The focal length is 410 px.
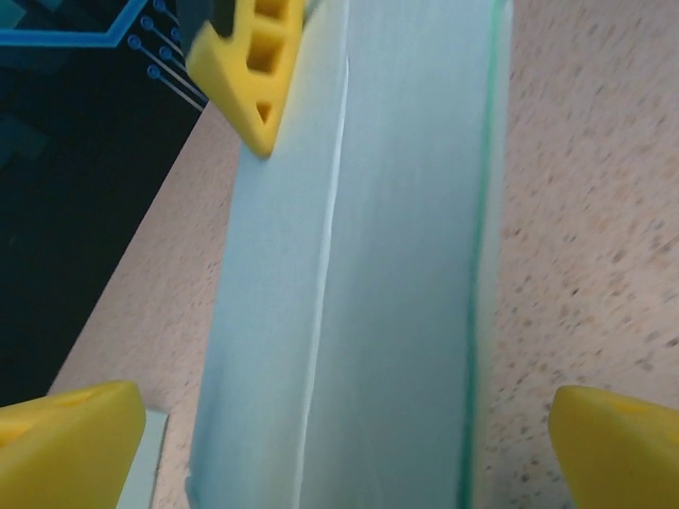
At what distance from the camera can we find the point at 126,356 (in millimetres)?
410

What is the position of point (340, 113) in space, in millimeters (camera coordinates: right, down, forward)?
(0, -34, 100)

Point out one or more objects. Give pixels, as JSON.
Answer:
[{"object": "paper box", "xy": [361, 297]}]

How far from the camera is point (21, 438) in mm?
67

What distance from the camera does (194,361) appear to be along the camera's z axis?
0.327 metres

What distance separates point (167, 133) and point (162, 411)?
431 mm

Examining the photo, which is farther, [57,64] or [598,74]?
[57,64]

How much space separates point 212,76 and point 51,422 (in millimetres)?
89

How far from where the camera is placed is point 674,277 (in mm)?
147

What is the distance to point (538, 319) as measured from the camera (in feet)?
0.561

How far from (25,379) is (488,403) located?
0.555 m

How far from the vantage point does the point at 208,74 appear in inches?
4.39

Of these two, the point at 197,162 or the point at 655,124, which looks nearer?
the point at 655,124

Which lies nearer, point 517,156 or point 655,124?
point 655,124

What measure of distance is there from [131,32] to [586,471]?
0.691 metres

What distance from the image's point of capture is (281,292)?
0.346ft

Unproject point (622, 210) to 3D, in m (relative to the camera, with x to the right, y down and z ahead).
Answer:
(0.117, -0.018, 0.169)

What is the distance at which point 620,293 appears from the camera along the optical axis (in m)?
0.156
